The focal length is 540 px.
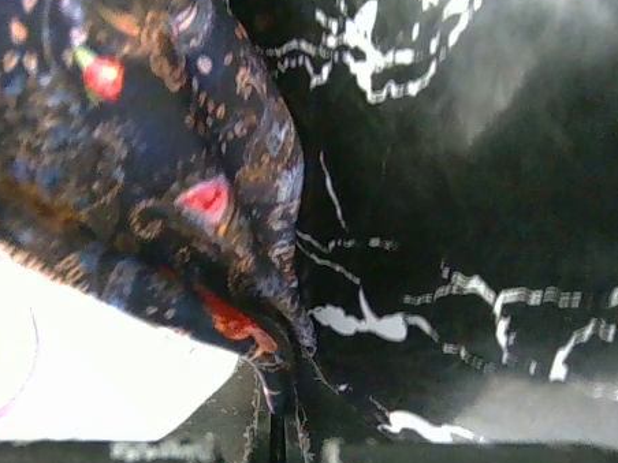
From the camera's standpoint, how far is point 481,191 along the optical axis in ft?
0.253

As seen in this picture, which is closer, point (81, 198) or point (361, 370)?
point (81, 198)

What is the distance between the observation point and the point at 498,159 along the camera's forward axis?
0.237 ft

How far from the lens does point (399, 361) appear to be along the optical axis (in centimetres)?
11.5

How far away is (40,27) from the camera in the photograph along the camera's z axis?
65 millimetres

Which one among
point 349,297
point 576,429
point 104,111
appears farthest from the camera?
point 349,297

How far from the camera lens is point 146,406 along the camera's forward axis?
20.0cm

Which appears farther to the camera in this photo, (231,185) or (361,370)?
(361,370)

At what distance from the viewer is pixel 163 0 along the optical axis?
2.87 inches

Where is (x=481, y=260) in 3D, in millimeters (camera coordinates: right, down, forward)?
(27, 5, 84)

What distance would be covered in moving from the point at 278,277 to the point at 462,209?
0.123 feet

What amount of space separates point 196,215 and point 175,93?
1.8cm

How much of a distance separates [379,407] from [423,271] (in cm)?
5.5

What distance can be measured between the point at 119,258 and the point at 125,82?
2.5cm

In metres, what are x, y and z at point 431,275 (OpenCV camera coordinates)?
(0.021, 0.008, 0.094)

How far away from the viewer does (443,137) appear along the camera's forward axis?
0.076 m

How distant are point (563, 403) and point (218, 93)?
0.076 meters

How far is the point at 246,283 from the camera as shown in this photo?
0.096 metres

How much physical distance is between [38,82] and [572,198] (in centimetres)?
6.8

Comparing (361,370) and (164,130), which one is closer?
(164,130)

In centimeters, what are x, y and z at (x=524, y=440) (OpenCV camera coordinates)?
(4.2, 4.1, 10.3)

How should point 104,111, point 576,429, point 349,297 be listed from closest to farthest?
point 104,111 → point 576,429 → point 349,297

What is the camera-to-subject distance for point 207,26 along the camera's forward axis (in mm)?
77
